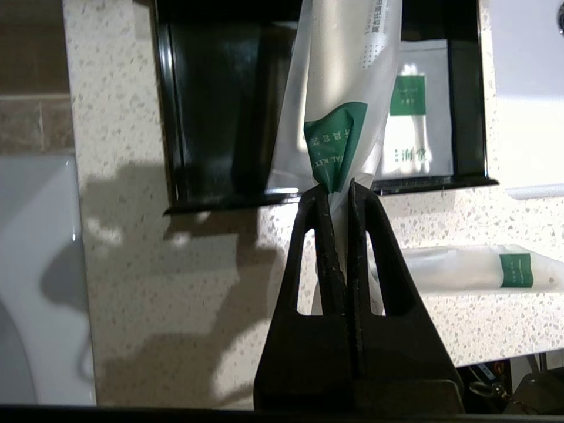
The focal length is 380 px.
Relative to point (318, 154), how far back does point (499, 68) sit? No need to be exact.
Approximately 33 cm.
I'd like to know the distance between point (499, 68) and point (430, 65). No need to be exact.
Approximately 25 cm.
From this vantage point, how far off is point (476, 277)? No need to be exact.
Approximately 28 cm.
Could you estimate how far point (217, 356) is from the camera? No need to be exact.
Approximately 27 cm.
How far back from the lens is point (430, 65)? No need to be exact.
Approximately 27 cm.
Estimate depth: point (119, 256). No need to be exact.
Approximately 26 cm.
For this image, is point (242, 354) less than 10 cm away from the camera? True or false?
False.
